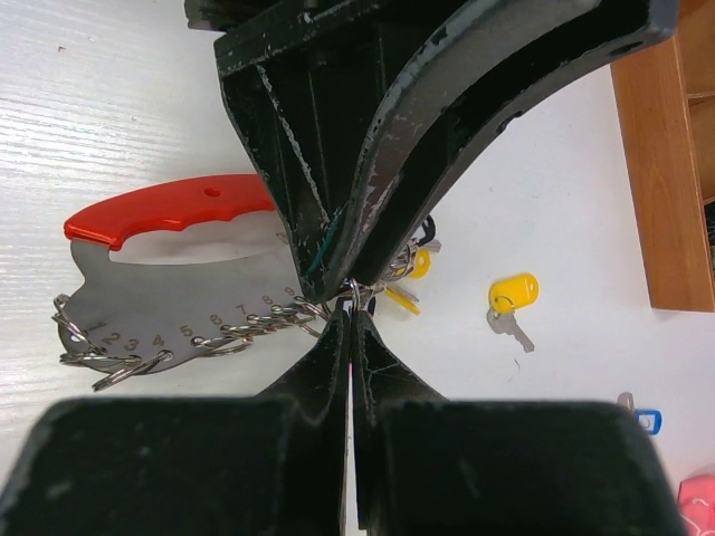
quick check: the point at (146,243) or the point at (477,332) closer to cam?
=> The point at (146,243)
Which one is closer to the lens, the point at (499,112) or the point at (226,326), in this image?
=> The point at (499,112)
Say how far the point at (321,32) is from the point at (146,243). No need to be exact. Write numbers in words.
=> Fourteen centimetres
Identify the one closer to the camera: the point at (482,295) or the point at (321,32).
=> The point at (321,32)
Please tell me the depth of the point at (75,394) as seen from the camera. No need to be exact. Write numbers in words.
=> Eighteen centimetres
